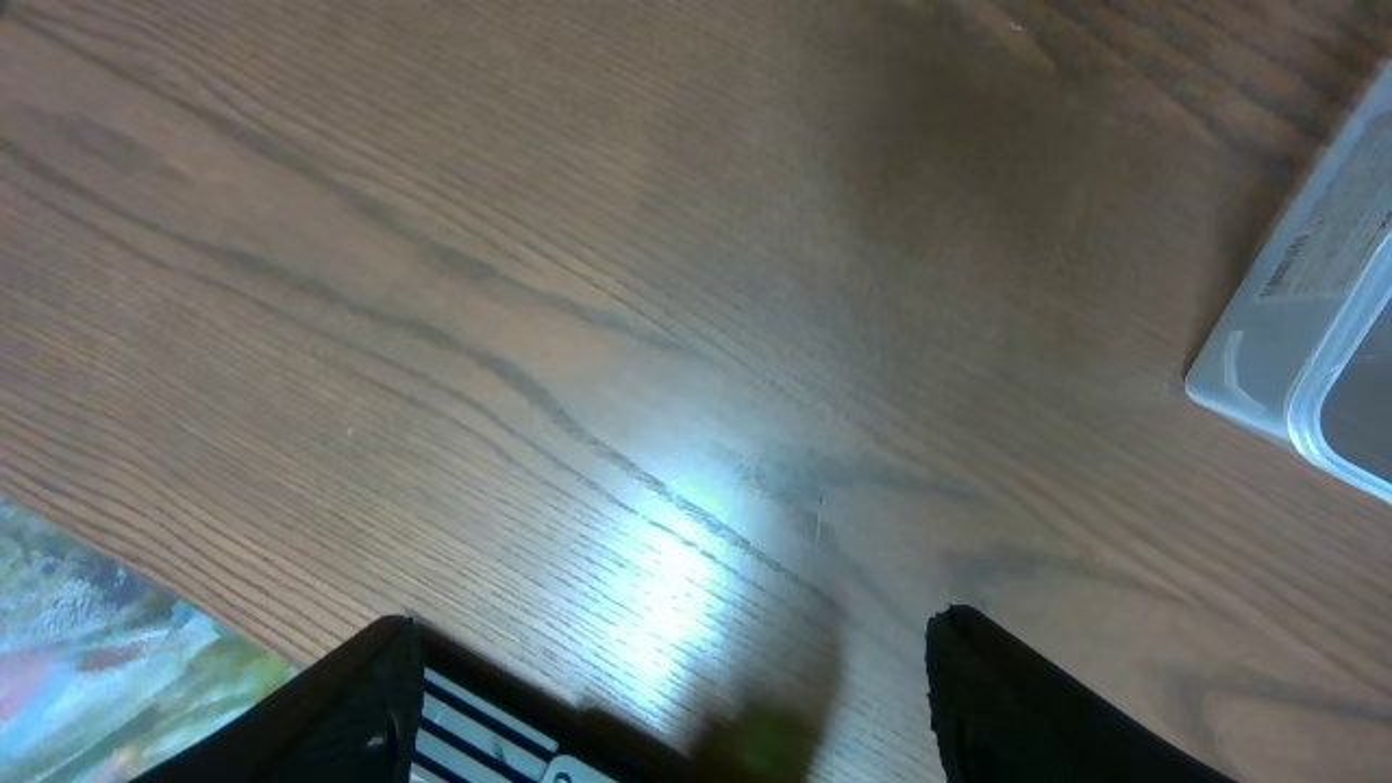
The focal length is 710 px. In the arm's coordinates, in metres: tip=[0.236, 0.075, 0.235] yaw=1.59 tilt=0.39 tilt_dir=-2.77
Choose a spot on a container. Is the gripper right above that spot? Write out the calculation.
Container: at (1293, 366)
Spot straight below the gripper: (770, 418)
Offset right in the picture ≈ 0.172 m
Offset up in the picture ≈ 0.032 m
Picture right, in the arm's axes = (cos(yaw), sin(yaw)) = (cos(1.59), sin(1.59)) = (-0.019, 1.000)
Picture up, in the arm's axes = (-sin(yaw), cos(yaw)) = (-1.000, -0.019)
Move = offset right · picture right + offset up · picture up = 0.172 · (-0.019, 1.000) + 0.032 · (-1.000, -0.019) = (-0.035, 0.171) m
Goal = tip + move = (0.236, 0.075) + (-0.035, 0.171) = (0.201, 0.246) m
Length of the move = √((-0.035)² + 0.171²) = 0.175 m
Lined up (within 0.02 m)? 0.175 ≥ 0.02, so no
